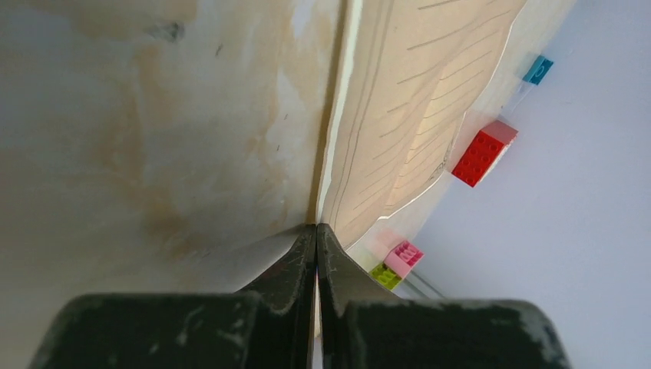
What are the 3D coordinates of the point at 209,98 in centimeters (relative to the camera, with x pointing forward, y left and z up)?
(6.8, 2.4, 1.8)

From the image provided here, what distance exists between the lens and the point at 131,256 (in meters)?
0.077

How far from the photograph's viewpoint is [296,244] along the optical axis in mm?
116

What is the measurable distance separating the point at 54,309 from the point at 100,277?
10mm

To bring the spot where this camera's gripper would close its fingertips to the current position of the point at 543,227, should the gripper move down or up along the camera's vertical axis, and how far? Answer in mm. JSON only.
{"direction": "down", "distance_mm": 36}

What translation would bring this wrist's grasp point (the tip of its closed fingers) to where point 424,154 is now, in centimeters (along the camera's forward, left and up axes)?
(8.8, -7.4, 4.4)

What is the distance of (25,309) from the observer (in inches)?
2.54

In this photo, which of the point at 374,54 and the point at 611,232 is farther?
the point at 611,232

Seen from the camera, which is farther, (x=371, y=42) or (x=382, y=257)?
(x=382, y=257)

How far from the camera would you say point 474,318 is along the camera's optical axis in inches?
1.27

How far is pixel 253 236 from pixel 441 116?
0.510 feet

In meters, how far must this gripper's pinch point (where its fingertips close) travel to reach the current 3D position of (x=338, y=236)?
0.042

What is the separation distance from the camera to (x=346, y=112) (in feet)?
0.370

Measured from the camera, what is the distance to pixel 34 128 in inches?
1.87

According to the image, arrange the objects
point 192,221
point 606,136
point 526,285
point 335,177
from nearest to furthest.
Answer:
point 192,221, point 335,177, point 606,136, point 526,285

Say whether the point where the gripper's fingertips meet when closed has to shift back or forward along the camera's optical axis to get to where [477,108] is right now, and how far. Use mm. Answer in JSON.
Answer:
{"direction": "forward", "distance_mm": 156}

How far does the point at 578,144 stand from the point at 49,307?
1.704ft

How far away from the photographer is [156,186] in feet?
0.231

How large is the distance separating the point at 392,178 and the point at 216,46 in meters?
0.159

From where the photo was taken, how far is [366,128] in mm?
133

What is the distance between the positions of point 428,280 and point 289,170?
543mm

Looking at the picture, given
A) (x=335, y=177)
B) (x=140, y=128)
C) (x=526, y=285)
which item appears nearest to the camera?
(x=140, y=128)

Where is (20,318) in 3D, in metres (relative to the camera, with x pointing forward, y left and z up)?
(0.065, 0.060, -0.026)

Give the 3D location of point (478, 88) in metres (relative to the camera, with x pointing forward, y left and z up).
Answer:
(0.252, -0.117, 0.075)

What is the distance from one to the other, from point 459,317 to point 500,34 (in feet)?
0.770

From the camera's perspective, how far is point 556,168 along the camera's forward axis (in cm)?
43.6

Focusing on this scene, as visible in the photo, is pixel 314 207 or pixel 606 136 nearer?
pixel 314 207
